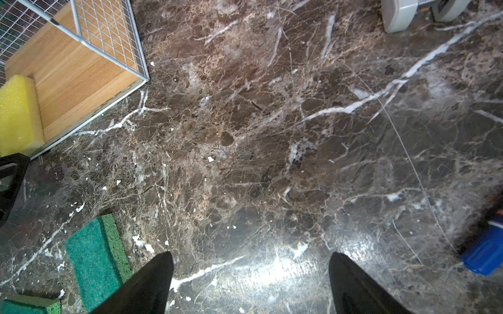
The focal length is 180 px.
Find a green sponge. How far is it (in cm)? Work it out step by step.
Location: (95, 249)
Endpoints: (73, 271), (125, 254)
Size in the image = √((125 - 73)² + (271 - 254)²) = 55 px
Physical size ≈ 7.5 cm
Depth = focal length × physical size / size in the image = 180 × 7.5 / 55 = 24.5 cm
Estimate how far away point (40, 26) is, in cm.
31.1
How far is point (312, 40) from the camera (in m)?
0.188
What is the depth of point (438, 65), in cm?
15.6
